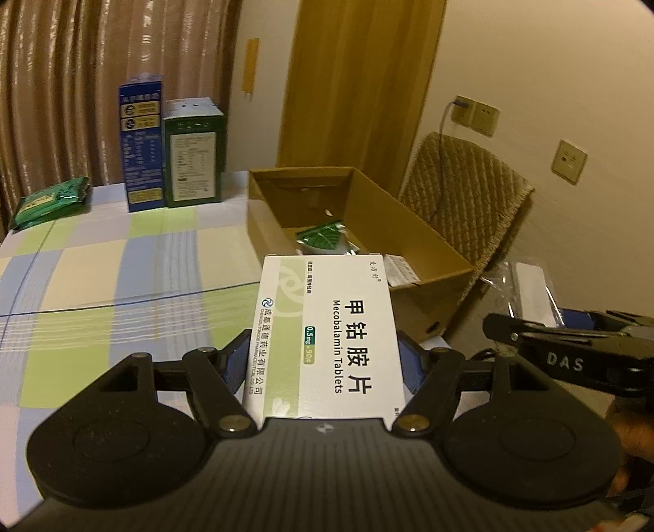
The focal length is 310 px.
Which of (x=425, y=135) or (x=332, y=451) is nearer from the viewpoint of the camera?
(x=332, y=451)

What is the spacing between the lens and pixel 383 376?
121mm

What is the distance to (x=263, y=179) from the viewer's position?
1.693ft

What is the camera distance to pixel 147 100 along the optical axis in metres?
0.45

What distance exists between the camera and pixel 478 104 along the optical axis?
744 millimetres

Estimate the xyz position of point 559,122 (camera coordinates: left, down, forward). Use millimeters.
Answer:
(-589, -347, 536)

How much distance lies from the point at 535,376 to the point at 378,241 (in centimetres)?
48.5

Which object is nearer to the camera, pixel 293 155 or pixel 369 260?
pixel 369 260

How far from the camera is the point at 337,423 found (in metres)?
0.06

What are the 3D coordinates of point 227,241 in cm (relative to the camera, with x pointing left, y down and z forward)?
(17.9, -3.6, 54.1)

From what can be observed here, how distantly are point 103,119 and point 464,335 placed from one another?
1.81 meters

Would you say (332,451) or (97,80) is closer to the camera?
(332,451)

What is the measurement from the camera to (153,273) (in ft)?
1.45

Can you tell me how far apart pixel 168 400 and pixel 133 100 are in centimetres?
51.6

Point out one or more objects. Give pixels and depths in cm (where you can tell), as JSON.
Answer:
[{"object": "checked tablecloth", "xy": [102, 286], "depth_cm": 39.1}, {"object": "blue carton", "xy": [141, 147], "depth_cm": 49.7}, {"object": "open cardboard box", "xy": [429, 242], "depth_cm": 42.5}, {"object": "green sachet", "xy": [321, 237], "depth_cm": 47.9}, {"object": "green packet", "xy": [51, 201]}, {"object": "green carton", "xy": [194, 153], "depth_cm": 55.4}]

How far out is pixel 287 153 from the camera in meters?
0.84

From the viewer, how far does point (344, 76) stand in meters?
0.76

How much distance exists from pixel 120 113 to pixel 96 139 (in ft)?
3.46
